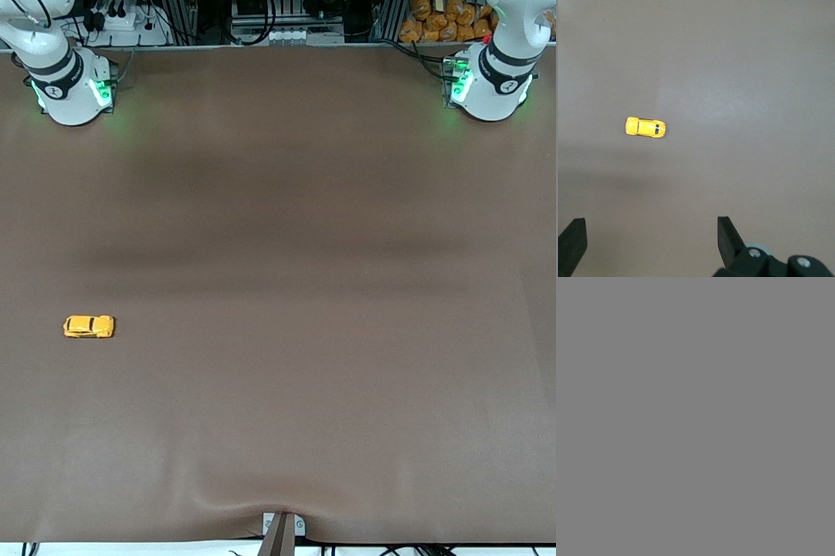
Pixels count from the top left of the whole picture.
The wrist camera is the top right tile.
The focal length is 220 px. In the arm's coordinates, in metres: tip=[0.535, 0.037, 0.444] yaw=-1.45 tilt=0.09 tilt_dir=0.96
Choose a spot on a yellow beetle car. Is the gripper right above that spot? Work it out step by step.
Yellow beetle car: pixel (645, 127)
Where the gripper would land: (672, 152)
Offset right in the picture ≈ -0.066 m
Offset up in the picture ≈ 0.068 m
Picture right, in the arm's axes = (cos(yaw), sin(yaw)) = (cos(-1.45), sin(-1.45)) = (0.121, -0.993)
Picture up, in the arm's axes = (-sin(yaw), cos(yaw)) = (0.993, 0.121)
Move = offset right × picture right + offset up × picture up = -0.066 × (0.121, -0.993) + 0.068 × (0.993, 0.121) = (0.060, 0.074) m
Goal = tip + move = (0.535, 0.037) + (0.060, 0.074) = (0.595, 0.111) m
Length of the move = √(0.060² + 0.074²) = 0.095 m
Lined up (within 0.02 m)? 0.095 ≥ 0.02, so no
